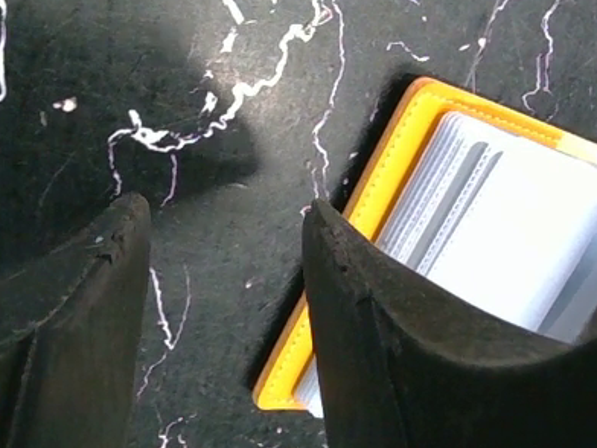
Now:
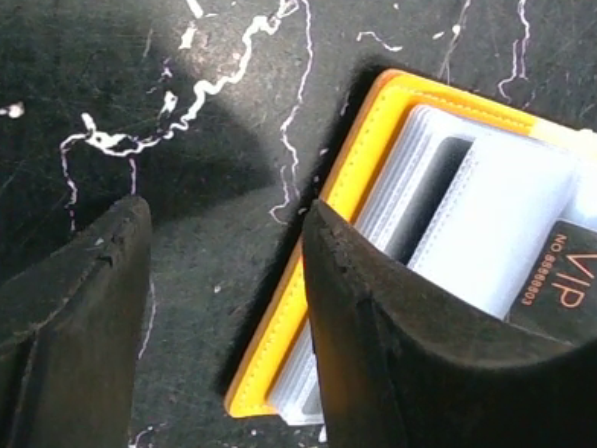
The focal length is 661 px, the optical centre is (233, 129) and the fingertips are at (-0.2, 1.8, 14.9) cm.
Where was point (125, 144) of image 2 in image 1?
[167, 140]
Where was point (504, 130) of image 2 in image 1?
[534, 141]
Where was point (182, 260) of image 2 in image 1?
[216, 255]
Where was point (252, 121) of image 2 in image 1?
[286, 123]
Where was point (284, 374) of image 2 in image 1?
[310, 368]
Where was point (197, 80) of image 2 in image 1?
[236, 82]
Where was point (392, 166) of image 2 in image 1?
[422, 170]
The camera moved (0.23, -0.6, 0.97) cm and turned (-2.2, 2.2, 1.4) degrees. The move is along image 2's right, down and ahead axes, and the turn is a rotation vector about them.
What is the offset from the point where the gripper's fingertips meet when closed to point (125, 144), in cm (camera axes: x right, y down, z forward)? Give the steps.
Match in image 1: (167, 140)
Lens distortion: small
Without the rotation = (167, 140) rotated by (2.2, -2.2, -1.4) degrees = (141, 117)
Shift in y = 117 − 144 = -27 px
Pixels from centre = 117 − 129 = -12 px
Depth = (focal length × move down − pixels from centre × move ahead) ÷ shift = (661 × (-0.6) − (-12) × 0.97) ÷ (-27) = (-396.6 − (-11.64)) ÷ (-27) = -384.96 ÷ (-27) = 14.3 cm
Right of the camera = (x − centre x) × depth ÷ focal length = (125 − 233) × 14.3 ÷ 661 = -2.3 cm
Down from the camera = (y − centre y) × depth ÷ focal length = (144 − 129) × 14.3 ÷ 661 = 0.3 cm
From the fingertips = (right, down, depth) − fingertips = (-2.3, 0.3, 14.3) − (-0.2, 1.8, 14.9) = (-2.1, -1.5, -0.6) cm
Is that point where the fingertips would close? maybe
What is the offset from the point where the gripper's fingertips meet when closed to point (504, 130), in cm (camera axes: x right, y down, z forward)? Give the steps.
Match in image 1: (534, 141)
Lens distortion: small
Without the rotation = (534, 141) rotated by (2.2, -2.2, -1.4) degrees = (504, 109)
Shift in y = 109 − 130 = -21 px
Pixels from centre = 109 − 129 = -20 px
Depth = (focal length × move down − pixels from centre × move ahead) ÷ shift = (661 × (-0.6) − (-20) × 0.97) ÷ (-21) = (-396.6 − (-19.4)) ÷ (-21) = -377.2 ÷ (-21) = 18.0 cm
Right of the camera = (x − centre x) × depth ÷ focal length = (504 − 233) × 18.0 ÷ 661 = 7.4 cm
Down from the camera = (y − centre y) × depth ÷ focal length = (130 − 129) × 18.0 ÷ 661 = 0.0 cm
From the fingertips = (right, down, depth) − fingertips = (7.4, 0.0, 18.0) − (-0.2, 1.8, 14.9) = (7.6, -1.8, 3.1) cm
Is that point where the fingertips would close? no
